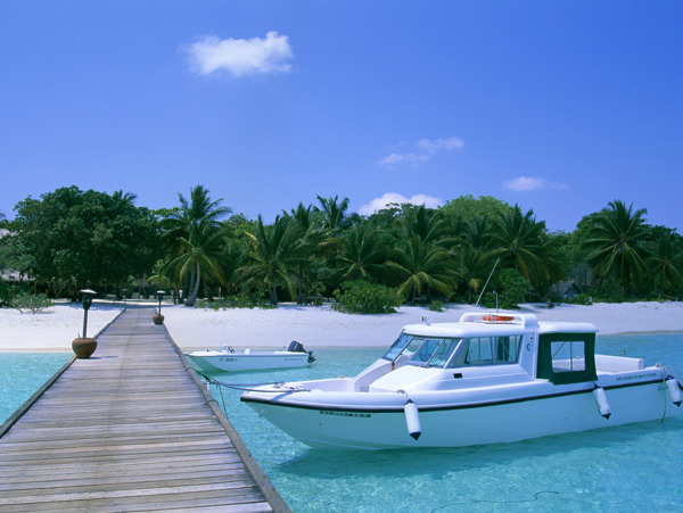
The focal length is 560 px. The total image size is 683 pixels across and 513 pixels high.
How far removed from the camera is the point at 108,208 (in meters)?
36.3

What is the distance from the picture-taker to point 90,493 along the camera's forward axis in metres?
4.84

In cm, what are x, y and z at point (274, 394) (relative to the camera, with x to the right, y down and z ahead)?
(-99, 205, 829)

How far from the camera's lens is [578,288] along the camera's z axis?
5334cm

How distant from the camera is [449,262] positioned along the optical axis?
3722 centimetres

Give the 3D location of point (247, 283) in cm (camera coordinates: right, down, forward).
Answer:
(-568, 165, 3366)

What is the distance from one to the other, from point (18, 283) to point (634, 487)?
4448 cm

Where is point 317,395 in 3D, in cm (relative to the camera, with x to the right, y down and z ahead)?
(-36, 206, 823)

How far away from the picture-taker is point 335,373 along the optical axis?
16719 mm

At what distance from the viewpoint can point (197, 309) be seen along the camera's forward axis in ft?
99.3

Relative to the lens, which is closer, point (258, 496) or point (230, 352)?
point (258, 496)

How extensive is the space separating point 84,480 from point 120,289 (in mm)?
50009

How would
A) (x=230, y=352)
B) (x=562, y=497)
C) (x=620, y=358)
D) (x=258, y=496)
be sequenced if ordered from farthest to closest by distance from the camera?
1. (x=230, y=352)
2. (x=620, y=358)
3. (x=562, y=497)
4. (x=258, y=496)

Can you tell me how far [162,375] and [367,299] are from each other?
19.7m

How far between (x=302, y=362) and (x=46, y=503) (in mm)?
13172

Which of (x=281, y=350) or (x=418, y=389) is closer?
(x=418, y=389)

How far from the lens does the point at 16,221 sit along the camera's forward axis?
1366 inches

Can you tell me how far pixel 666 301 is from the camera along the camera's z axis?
142 feet

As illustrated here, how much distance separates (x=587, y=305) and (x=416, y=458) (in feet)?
113

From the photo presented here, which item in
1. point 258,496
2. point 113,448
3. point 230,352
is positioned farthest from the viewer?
point 230,352

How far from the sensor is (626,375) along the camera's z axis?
10781mm

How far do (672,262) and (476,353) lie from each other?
153ft

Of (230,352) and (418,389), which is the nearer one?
(418,389)
